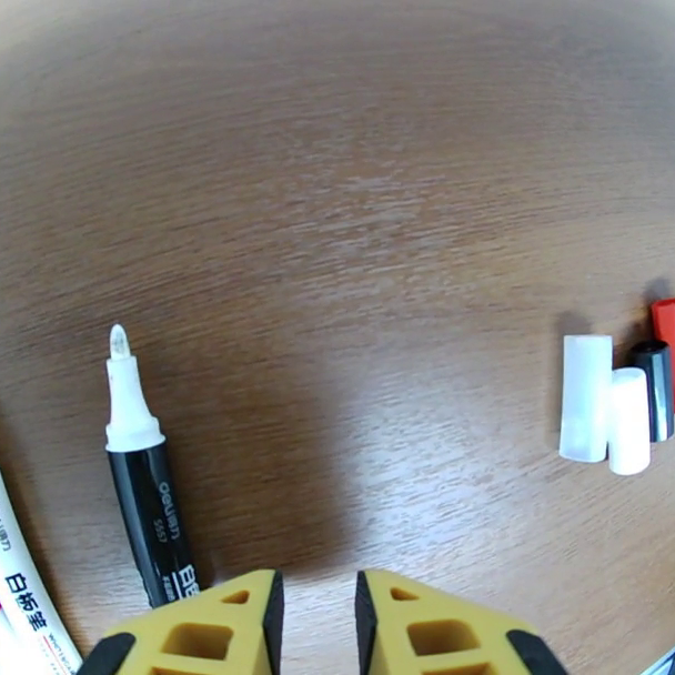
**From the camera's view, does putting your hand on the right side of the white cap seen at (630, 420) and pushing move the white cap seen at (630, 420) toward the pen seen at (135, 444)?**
Yes

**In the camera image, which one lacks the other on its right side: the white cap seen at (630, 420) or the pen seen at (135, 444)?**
The white cap

